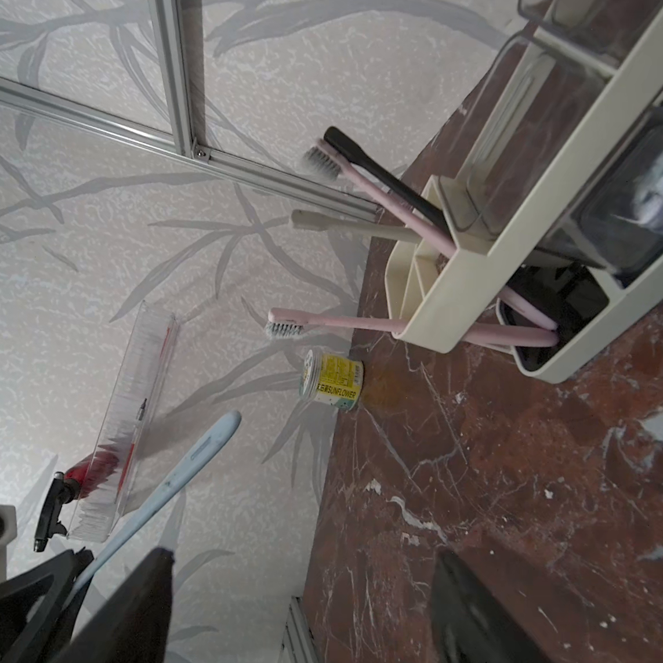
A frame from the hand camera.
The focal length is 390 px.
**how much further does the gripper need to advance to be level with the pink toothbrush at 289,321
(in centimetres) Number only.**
15.0

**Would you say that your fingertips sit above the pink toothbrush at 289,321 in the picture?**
no

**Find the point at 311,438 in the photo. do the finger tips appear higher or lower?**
lower

